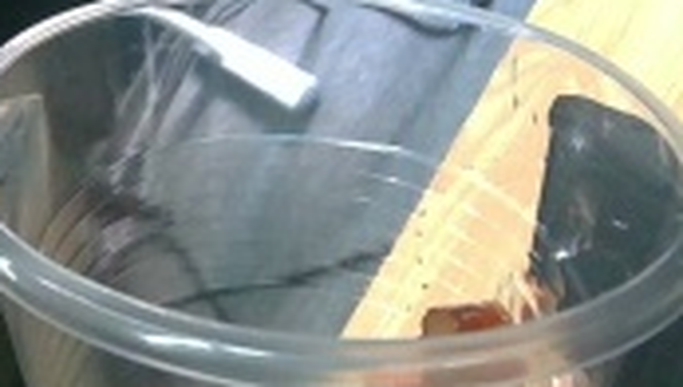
**Question:** What's the distance from my viewpoint to point (x=558, y=152) in cm?
**Answer:** 11.1

**Question:** Looking at this photo, what's the depth of point (x=606, y=207) in cm?
**Answer:** 10.1

**Question:** Find the distance between point (x=380, y=365) and the camera. Use cm.
**Answer:** 6.2

**Question:** Give me the depth of point (x=637, y=65). Use cm.
**Answer:** 40.1

**Question:** Q: distance between point (x=558, y=152) and point (x=606, y=207) in cm?
**Answer:** 1.2

